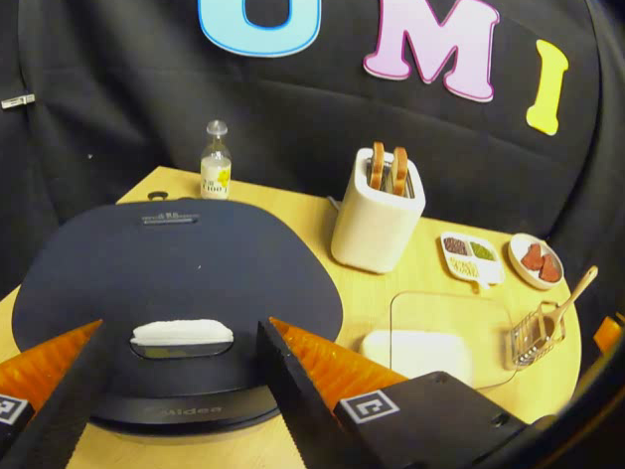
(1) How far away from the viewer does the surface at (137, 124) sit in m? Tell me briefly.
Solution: The surface at (137, 124) sits 0.660 m from the camera.
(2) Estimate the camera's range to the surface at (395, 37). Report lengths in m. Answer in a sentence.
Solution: Along the camera's viewing axis, the surface at (395, 37) is 0.566 m out.
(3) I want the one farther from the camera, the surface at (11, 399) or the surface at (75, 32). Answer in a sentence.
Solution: Measured from the camera, the farther of the surface at (11, 399) and the surface at (75, 32) is the surface at (75, 32).
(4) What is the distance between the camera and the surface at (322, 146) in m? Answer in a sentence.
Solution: Looking through the camera, the surface at (322, 146) is about 0.714 m away.
